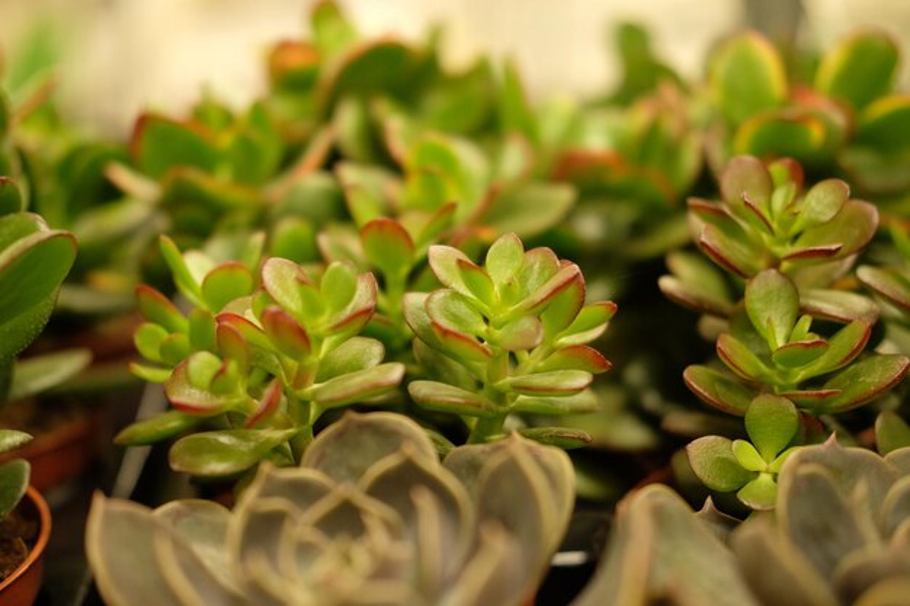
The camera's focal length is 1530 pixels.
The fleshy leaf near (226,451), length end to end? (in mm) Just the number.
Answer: 28
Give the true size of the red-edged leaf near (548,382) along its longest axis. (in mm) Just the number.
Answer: 22
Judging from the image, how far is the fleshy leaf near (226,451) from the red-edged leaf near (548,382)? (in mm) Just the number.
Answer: 75
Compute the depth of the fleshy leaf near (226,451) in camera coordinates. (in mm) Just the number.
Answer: 345
